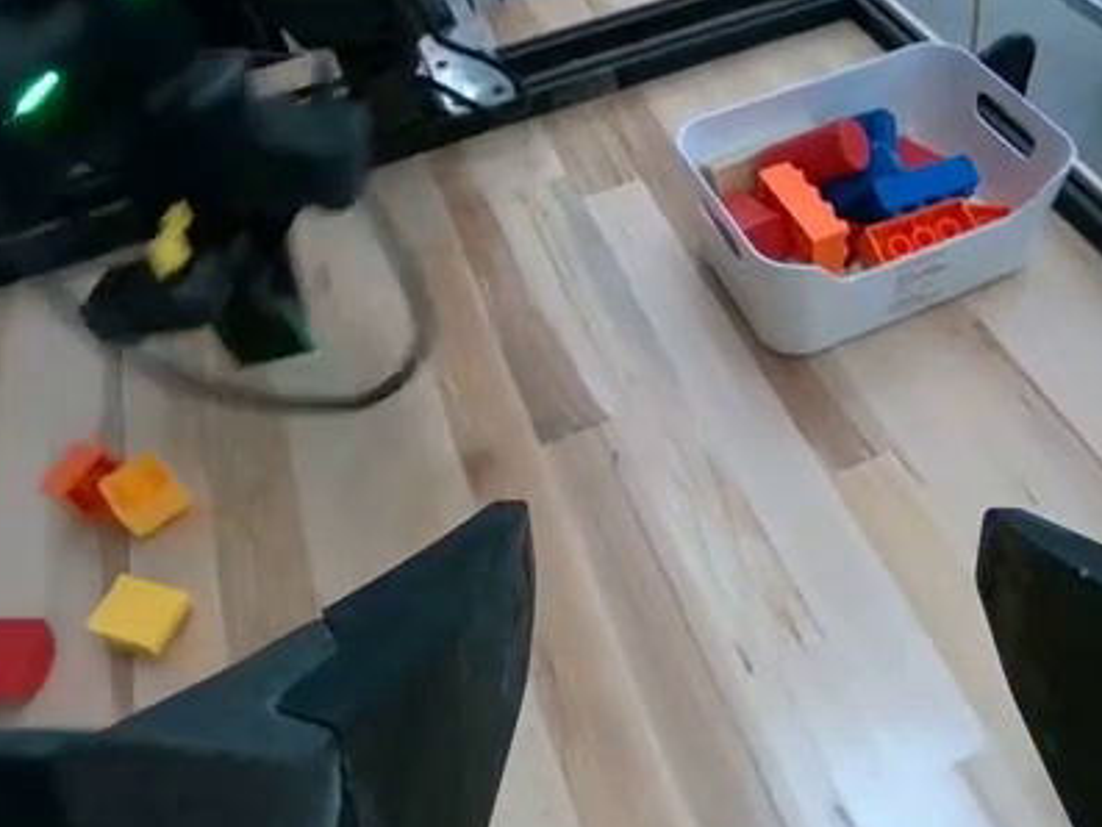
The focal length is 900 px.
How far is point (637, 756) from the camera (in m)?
0.394
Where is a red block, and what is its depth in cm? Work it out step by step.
Pixel: (4, 675)
Edge pixels: (2, 620), (2, 703)
Span in pixels = 703 − 620 = 83 px
Real span ≈ 4.0 cm
Depth = focal length × real span ÷ span in pixels = 900 × 4.0 ÷ 83 = 43.4 cm
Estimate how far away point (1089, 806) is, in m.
0.084
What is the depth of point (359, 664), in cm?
6.7
